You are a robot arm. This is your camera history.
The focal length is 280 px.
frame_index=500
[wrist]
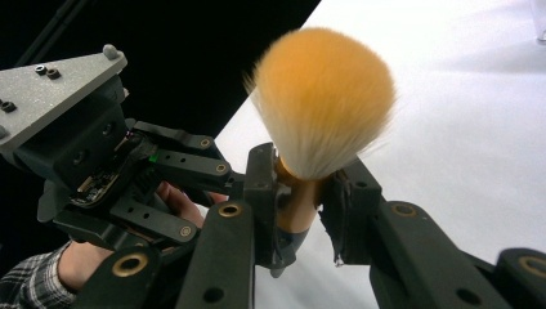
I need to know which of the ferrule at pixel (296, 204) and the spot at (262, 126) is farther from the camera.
spot at (262, 126)

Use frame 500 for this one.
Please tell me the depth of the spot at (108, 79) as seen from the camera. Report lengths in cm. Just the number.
13.1

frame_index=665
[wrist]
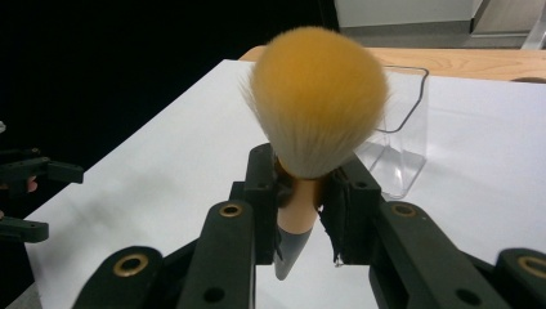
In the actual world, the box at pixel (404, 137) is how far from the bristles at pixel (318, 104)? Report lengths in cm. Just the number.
17.5

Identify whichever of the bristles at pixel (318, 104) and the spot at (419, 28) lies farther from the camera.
spot at (419, 28)

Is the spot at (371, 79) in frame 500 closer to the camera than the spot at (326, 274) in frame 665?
Yep.

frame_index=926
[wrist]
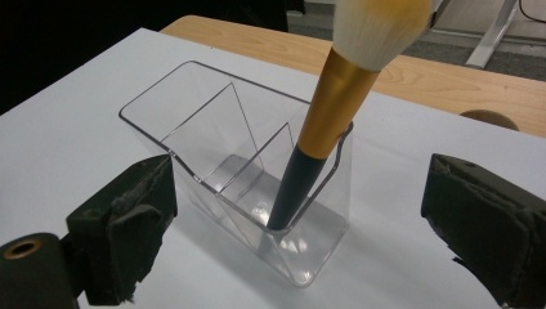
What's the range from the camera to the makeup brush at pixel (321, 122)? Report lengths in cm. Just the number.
11.7

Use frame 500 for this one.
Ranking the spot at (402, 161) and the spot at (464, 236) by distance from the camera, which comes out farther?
spot at (402, 161)

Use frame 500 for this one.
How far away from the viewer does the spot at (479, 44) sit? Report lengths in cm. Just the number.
23.2

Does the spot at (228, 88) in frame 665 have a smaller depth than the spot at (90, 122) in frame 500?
Nope.

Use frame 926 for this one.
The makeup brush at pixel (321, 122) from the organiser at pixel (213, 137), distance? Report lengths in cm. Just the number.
9.4

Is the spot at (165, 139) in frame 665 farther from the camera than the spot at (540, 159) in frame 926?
Yep.

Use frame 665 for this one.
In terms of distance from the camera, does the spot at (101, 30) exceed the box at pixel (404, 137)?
Yep.

